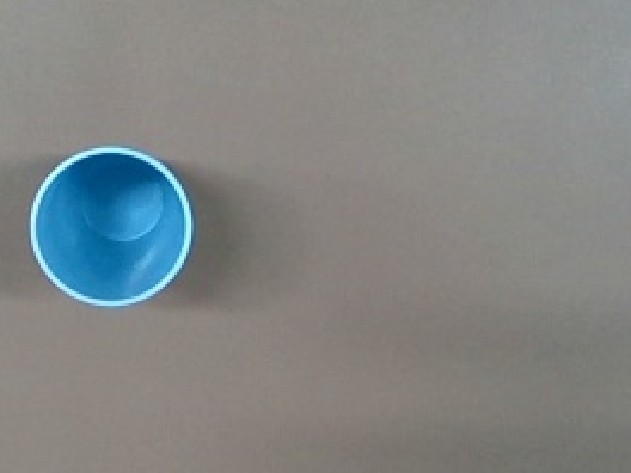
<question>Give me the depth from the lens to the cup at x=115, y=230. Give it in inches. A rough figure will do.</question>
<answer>Approximately 21 inches.</answer>
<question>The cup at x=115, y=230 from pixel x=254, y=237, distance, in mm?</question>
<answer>The distance is about 83 millimetres.</answer>
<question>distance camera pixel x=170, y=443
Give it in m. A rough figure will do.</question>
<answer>Roughly 0.57 metres.</answer>
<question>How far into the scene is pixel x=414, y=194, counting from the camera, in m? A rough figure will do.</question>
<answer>About 0.56 metres from the camera.</answer>
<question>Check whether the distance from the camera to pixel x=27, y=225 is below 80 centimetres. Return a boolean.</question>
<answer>true</answer>
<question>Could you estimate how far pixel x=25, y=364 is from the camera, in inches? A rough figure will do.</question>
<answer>About 22 inches from the camera.</answer>
